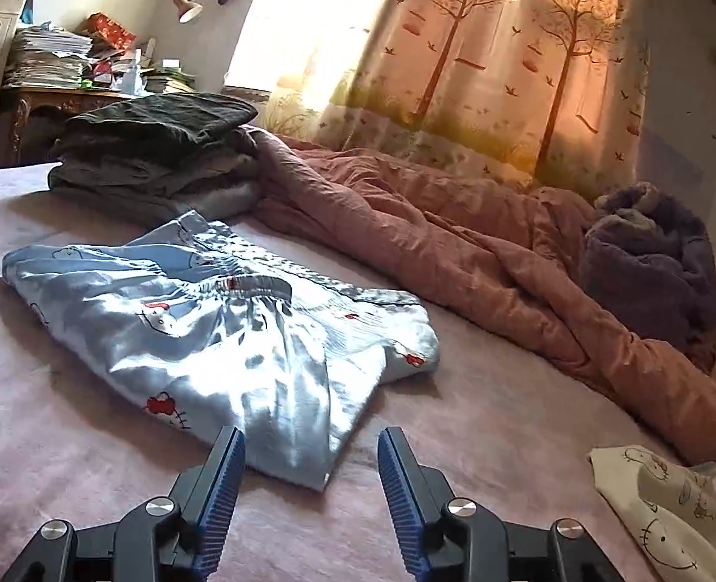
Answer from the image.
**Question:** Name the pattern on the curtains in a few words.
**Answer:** Bare trees, falling leaves and birds

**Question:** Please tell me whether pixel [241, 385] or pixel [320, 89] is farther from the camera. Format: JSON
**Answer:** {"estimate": "pixel [320, 89]"}

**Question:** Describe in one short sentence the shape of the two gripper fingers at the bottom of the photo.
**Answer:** They are narrow, ridged wedges that taper toward their tips.

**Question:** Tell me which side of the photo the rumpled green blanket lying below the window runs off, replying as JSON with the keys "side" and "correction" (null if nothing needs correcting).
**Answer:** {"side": "right", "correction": "The rumpled blanket is pinkish, not green."}

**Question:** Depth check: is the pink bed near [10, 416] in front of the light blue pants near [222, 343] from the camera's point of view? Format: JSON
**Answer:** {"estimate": true}

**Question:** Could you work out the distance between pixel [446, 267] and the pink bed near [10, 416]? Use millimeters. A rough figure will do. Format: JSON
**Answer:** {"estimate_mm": 501}

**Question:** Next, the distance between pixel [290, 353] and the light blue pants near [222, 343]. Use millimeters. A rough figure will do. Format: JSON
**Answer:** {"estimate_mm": 39}

